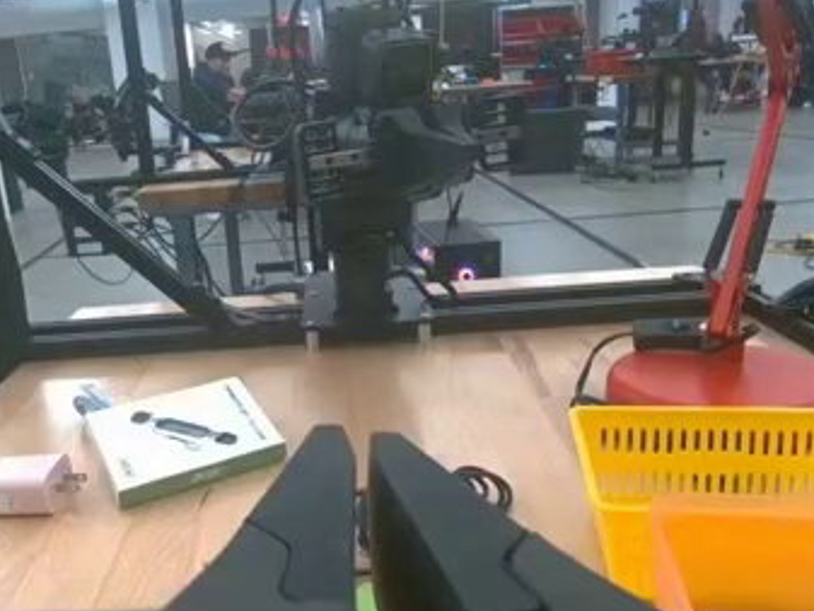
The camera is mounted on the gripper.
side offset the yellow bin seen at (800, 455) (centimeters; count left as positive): -26.0
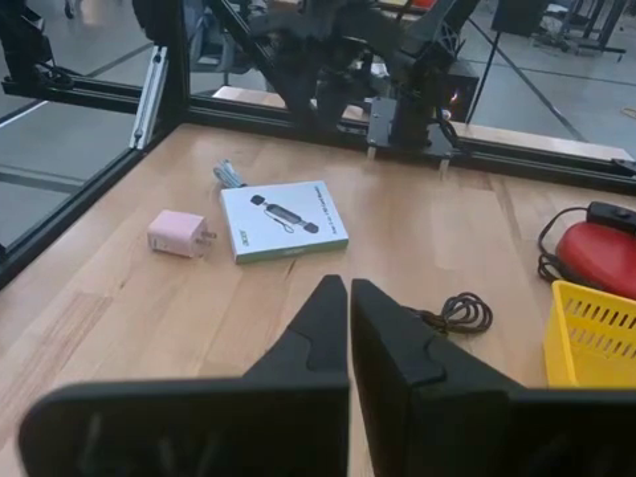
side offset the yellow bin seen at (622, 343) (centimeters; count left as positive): -24.5
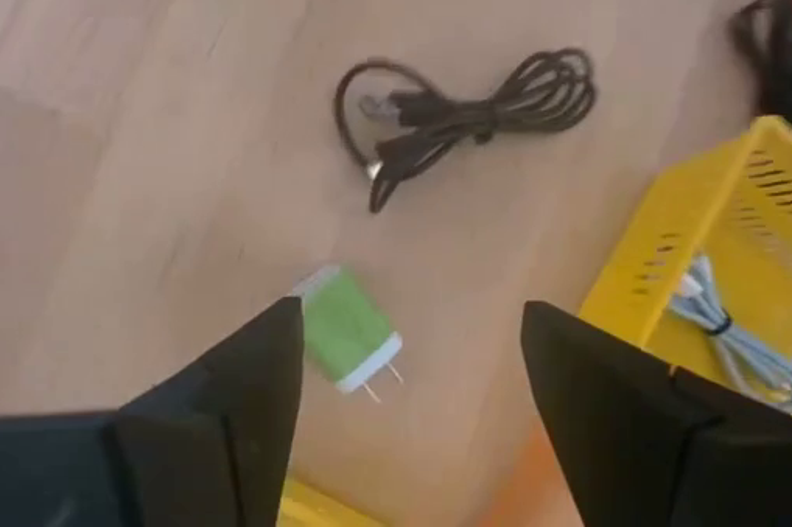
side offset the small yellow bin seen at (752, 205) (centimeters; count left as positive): -17.5
